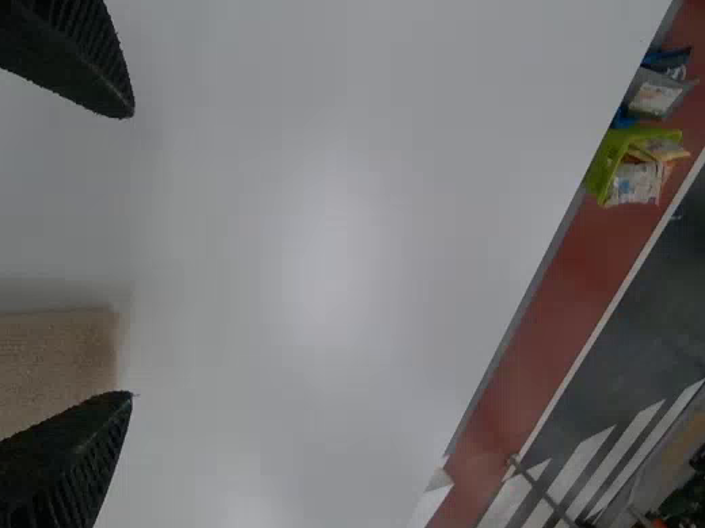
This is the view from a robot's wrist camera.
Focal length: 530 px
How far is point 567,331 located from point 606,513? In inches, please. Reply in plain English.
Roughly 206.0 in.

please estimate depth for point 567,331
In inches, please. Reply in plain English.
About 112.7 in from the camera.

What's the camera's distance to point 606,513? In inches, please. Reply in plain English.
266.5 in from the camera.

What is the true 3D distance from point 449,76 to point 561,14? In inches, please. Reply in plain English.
Straight line: 3.9 in.

